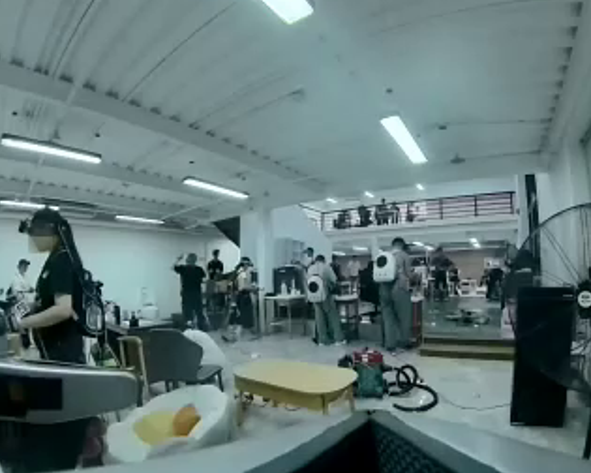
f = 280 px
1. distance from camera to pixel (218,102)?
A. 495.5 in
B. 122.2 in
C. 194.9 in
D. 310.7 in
B.
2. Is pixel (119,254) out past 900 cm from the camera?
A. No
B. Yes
A.
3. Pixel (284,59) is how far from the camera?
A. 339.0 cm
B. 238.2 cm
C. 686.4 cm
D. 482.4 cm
B.
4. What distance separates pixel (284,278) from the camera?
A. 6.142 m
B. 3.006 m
A.
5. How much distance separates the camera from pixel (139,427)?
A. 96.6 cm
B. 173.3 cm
B.
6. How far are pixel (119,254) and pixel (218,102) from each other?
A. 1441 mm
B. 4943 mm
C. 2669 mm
B.
